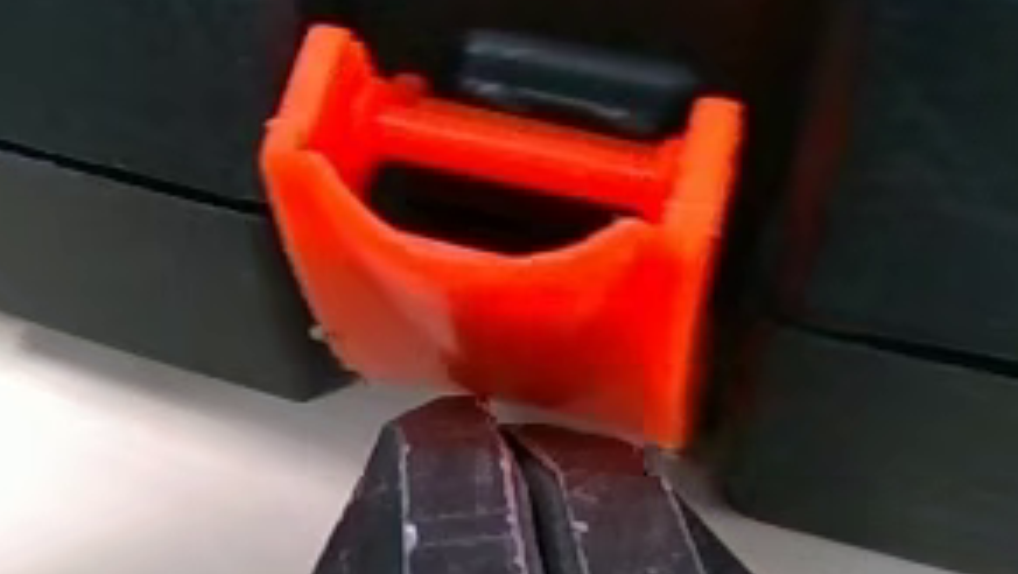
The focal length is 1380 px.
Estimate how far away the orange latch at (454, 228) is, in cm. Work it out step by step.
Actual span ≈ 2.8 cm
Edge pixels: (266, 194), (717, 277)
Span in pixels = √((717 - 266)² + (277 - 194)²) = 459 px
Distance = focal length × actual span / span in pixels = 1380 × 2.8 / 459 = 8.4 cm
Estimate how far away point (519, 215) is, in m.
0.085
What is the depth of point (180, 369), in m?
0.126
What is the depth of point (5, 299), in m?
0.128
